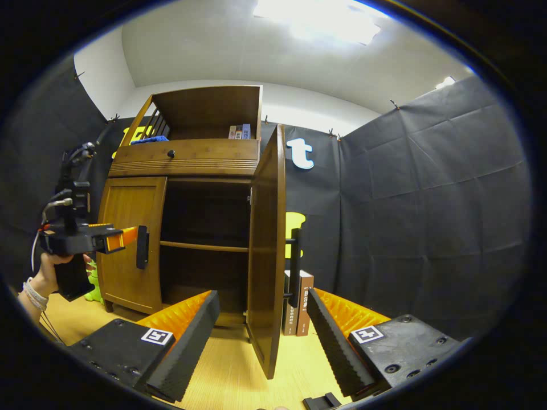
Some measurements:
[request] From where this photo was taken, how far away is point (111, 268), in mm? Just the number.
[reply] 401
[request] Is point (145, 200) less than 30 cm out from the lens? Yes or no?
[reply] No.
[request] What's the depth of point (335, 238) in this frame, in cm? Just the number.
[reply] 120.6
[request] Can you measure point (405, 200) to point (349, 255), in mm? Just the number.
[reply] 540
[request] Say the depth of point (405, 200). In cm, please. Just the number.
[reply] 82.2
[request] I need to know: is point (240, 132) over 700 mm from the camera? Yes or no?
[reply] Yes.
